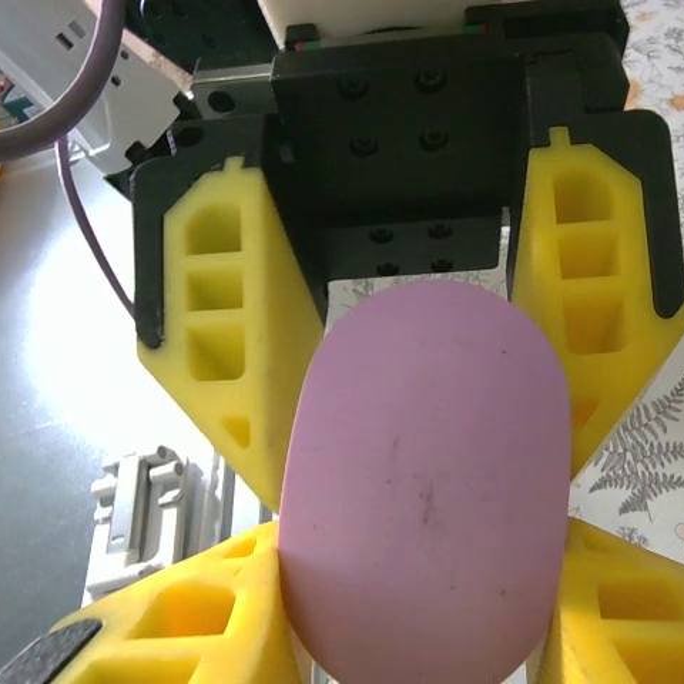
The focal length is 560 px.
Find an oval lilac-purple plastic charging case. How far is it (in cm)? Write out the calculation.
Position in the image: (426, 470)
Edges: (284, 481), (569, 481)
Size in the image = 569 - 284 = 285 px
True size: about 3.9 cm
Distance = focal length * true size / size in the image = 560 * 3.9 / 285 = 7.7 cm
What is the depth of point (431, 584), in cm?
7.1
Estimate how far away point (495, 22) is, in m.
0.115
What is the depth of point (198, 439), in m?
0.406
